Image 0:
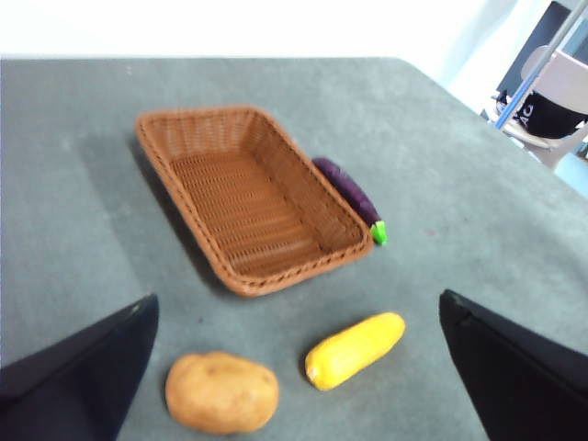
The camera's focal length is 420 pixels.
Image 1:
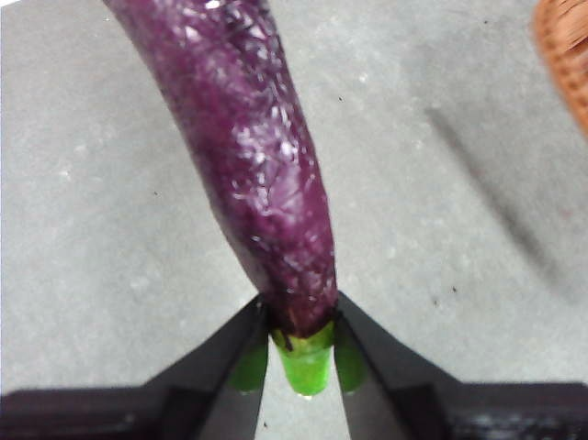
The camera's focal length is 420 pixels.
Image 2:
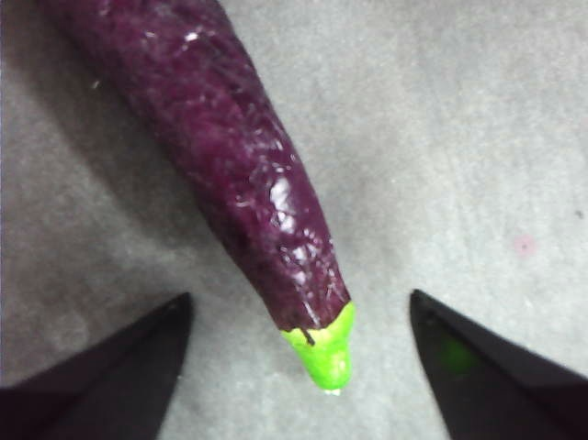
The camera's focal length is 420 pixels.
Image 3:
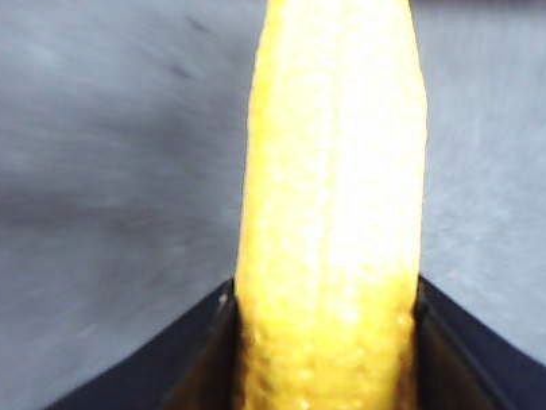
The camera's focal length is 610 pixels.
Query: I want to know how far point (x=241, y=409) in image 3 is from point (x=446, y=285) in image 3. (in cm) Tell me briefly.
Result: It's about 16.4 centimetres.
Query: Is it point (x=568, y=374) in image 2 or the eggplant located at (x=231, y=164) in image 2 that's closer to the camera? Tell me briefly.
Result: Point (x=568, y=374) in image 2 is nearer the lens.
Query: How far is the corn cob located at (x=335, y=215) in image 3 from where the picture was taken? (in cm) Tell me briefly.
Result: Roughly 10.6 centimetres from the viewpoint.
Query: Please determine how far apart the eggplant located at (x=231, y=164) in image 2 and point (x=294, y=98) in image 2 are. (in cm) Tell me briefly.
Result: I'd say 5.8 centimetres.
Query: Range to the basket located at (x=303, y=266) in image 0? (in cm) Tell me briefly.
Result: 43.2 centimetres or so.
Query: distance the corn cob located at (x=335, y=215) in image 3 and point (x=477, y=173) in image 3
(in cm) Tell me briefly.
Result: I'd say 17.1 centimetres.
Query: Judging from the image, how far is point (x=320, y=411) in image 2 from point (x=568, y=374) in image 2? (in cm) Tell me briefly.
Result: They're about 9.3 centimetres apart.
